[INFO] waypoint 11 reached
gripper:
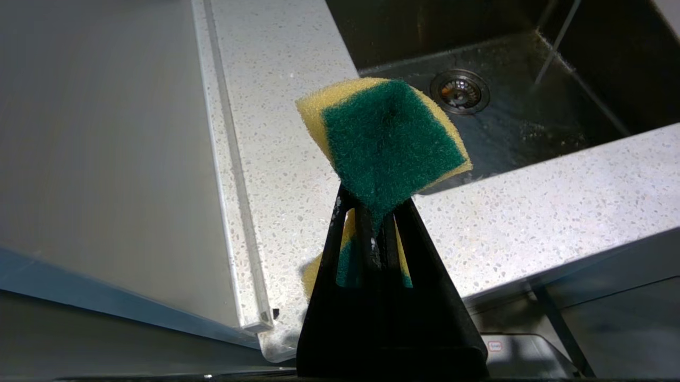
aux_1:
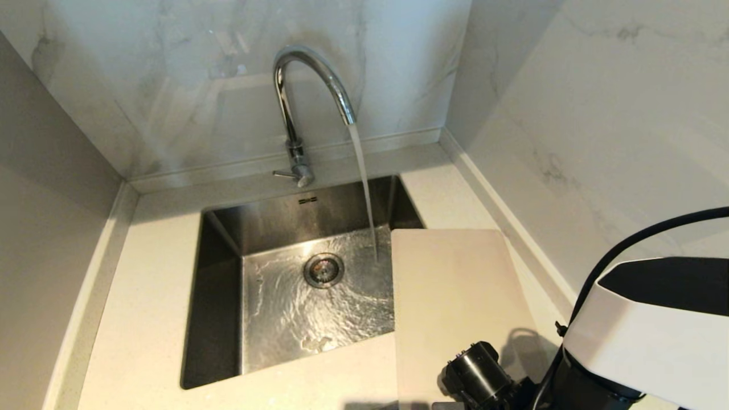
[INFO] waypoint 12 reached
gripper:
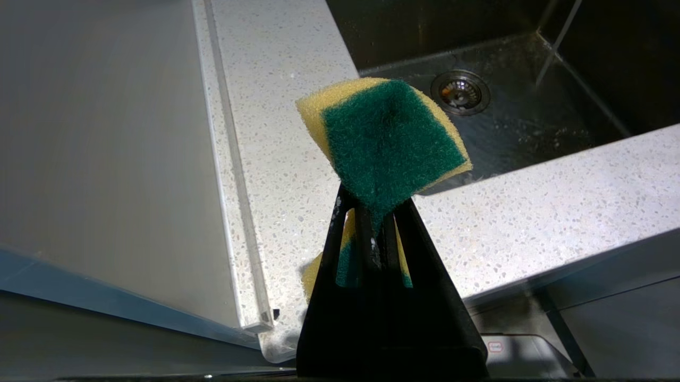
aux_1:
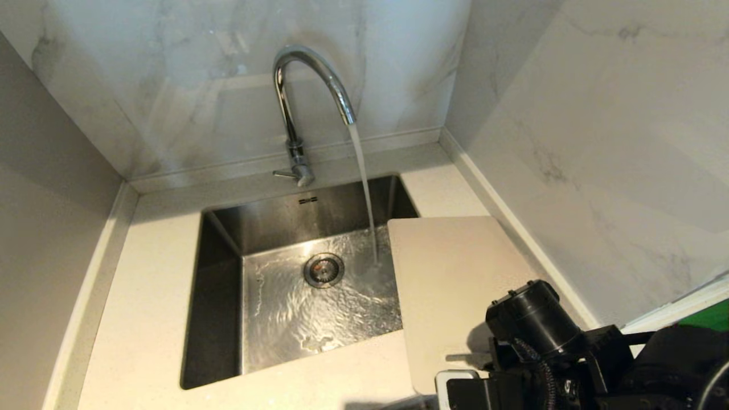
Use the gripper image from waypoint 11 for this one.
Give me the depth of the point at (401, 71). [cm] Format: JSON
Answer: {"value_cm": 71.2}
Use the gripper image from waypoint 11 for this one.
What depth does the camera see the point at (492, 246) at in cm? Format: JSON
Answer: {"value_cm": 27.1}
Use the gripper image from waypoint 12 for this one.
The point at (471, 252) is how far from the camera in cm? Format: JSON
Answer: {"value_cm": 26.9}
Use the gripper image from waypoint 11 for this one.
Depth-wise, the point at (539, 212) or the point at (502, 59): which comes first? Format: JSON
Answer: {"value": "point at (539, 212)"}
